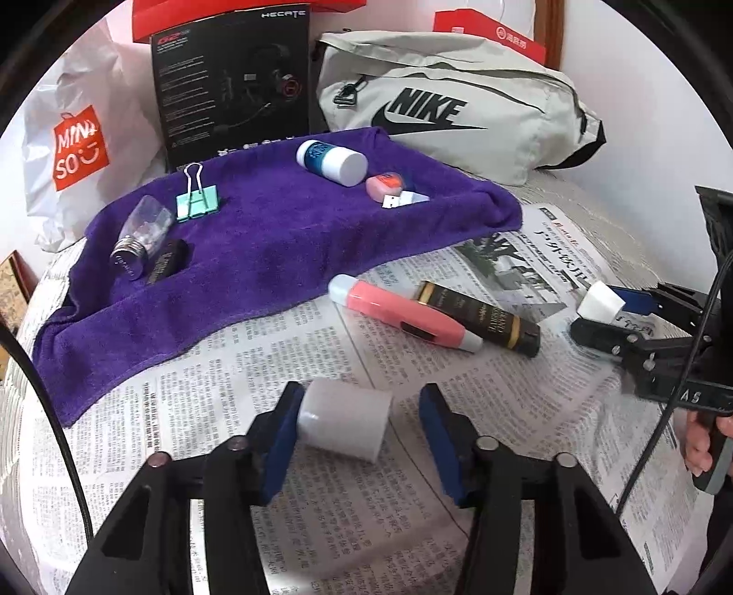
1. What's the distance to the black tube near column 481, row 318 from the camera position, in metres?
~0.145 metres.
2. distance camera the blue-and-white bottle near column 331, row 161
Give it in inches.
~9.1 inches.
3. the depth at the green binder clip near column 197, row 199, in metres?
~0.213 metres.
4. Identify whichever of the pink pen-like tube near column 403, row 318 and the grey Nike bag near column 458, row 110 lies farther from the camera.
The grey Nike bag.
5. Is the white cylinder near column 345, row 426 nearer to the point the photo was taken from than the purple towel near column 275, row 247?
Yes.
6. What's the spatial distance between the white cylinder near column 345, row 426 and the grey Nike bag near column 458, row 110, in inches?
~13.7 inches.
